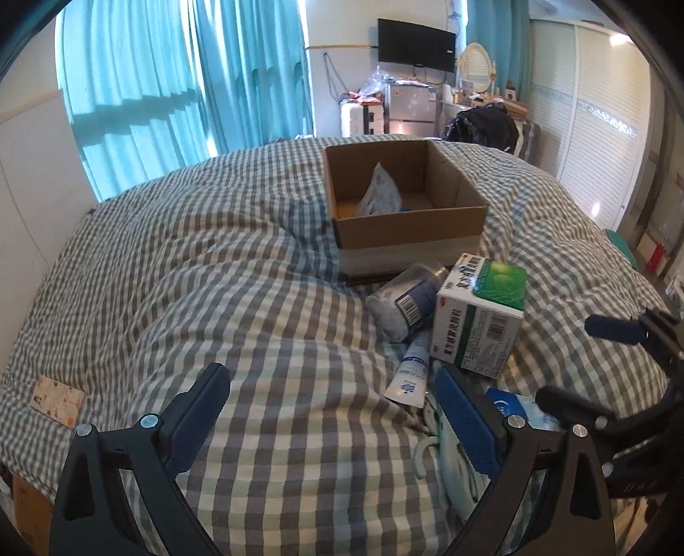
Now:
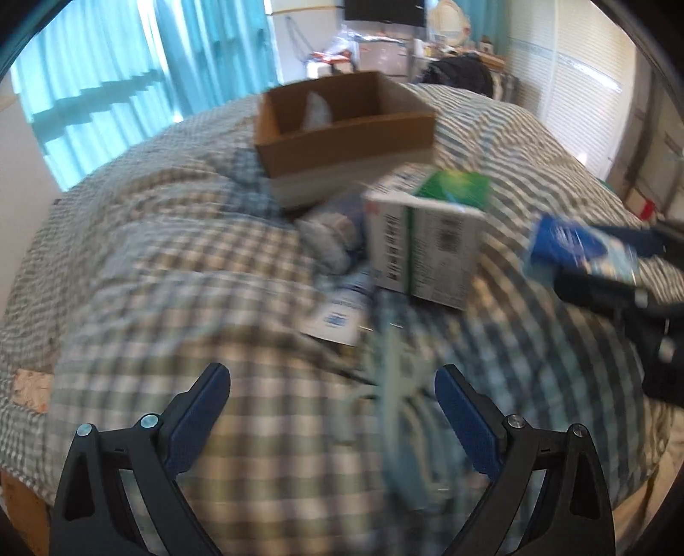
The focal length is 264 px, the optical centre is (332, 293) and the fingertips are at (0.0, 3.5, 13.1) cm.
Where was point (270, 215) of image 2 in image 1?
[331, 277]
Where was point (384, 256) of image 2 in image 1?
[444, 337]
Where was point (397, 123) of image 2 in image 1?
[456, 213]
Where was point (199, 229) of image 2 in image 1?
[278, 291]
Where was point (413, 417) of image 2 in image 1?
[461, 459]
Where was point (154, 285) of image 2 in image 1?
[256, 350]
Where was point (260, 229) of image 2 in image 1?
[330, 296]
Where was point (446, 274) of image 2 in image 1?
[489, 354]
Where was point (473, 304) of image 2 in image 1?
[504, 374]
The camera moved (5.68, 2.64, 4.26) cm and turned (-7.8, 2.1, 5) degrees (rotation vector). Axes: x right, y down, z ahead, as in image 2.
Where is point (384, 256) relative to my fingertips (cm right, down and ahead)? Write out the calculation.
Match in image 1: (444, 337)
Lens distortion: too large to triangulate
Depth by eye ≈ 18.7 cm
Right of the camera = (x - centre x) * depth / focal length = (384 - 332) * 18.7 / 264 = 3.7 cm
Down from the camera = (y - centre y) * depth / focal length = (256 - 293) * 18.7 / 264 = -2.6 cm
From the fingertips = (right, down, depth) - fingertips = (3.7, -2.6, 18.7) - (0.0, 3.5, 13.1) = (3.7, -6.1, 5.6) cm
Between the fingers? no
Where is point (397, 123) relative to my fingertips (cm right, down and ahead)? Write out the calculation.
Match in image 1: (456, 213)
Lens distortion: too large to triangulate
Depth by eye ≈ 20.4 cm
Right of the camera ≈ 6.2 cm
Down from the camera ≈ -15.9 cm
From the fingertips = (right, down, depth) - fingertips = (6.2, -15.9, 20.4) - (0.0, 3.5, 13.1) = (6.2, -19.4, 7.3) cm
Between the fingers? no
